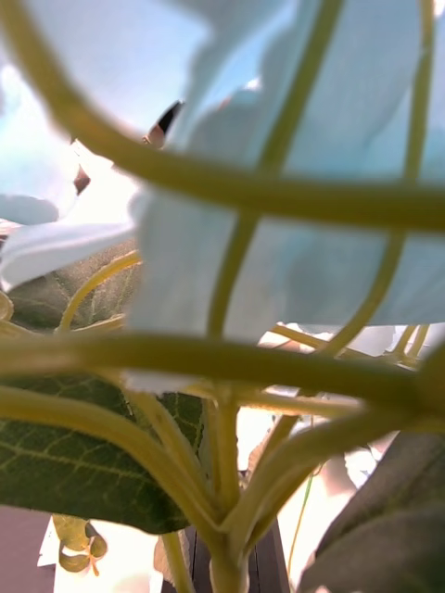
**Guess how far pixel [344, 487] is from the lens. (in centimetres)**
40.5 cm.

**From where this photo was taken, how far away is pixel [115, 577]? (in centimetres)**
43.7 cm.

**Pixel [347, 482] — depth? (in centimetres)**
40.7 cm.

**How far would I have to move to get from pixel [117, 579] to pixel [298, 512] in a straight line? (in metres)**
0.234 m.

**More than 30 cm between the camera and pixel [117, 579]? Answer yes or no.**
Yes.

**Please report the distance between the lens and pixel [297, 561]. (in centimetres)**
37.4 cm.

